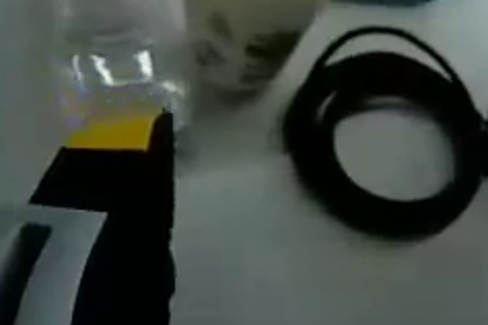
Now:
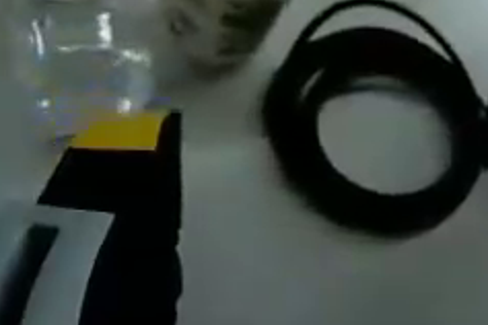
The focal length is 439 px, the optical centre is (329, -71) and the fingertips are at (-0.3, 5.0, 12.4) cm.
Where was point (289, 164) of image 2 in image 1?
[308, 176]
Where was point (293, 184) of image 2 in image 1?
[312, 193]
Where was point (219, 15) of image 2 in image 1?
[243, 46]
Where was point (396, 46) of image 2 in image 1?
[403, 69]
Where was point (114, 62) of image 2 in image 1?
[150, 92]
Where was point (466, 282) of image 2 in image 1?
[471, 285]
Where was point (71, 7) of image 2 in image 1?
[111, 46]
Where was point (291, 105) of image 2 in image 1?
[309, 124]
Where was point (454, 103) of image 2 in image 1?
[455, 120]
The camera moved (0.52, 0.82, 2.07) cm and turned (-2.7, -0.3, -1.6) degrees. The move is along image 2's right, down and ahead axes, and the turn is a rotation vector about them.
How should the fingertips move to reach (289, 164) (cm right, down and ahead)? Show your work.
In image 1: (308, 176)
Lens distortion: too large to triangulate
Depth: about 15.7 cm
Right of the camera: about -1.6 cm
Down from the camera: about 9.4 cm
Offset = (right, down, depth) - fingertips = (-1.6, 9.4, 15.7) - (-0.3, 5.0, 12.4) = (-1.3, 4.4, 3.3) cm
Is that point where the fingertips would close? no
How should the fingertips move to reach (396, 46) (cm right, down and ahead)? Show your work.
In image 1: (403, 69)
Lens distortion: small
Corrected for the turn = (403, 69) rotated by (2.7, 0.3, 1.6) degrees = (401, 49)
Parallax in x = 401 - 396 = 5 px, too small to triangulate
Depth: about 21.5 cm
Right of the camera: about 3.4 cm
Down from the camera: about 5.9 cm
Offset = (right, down, depth) - fingertips = (3.4, 5.9, 21.5) - (-0.3, 5.0, 12.4) = (3.7, 0.9, 9.1) cm
Is that point where the fingertips would close? no
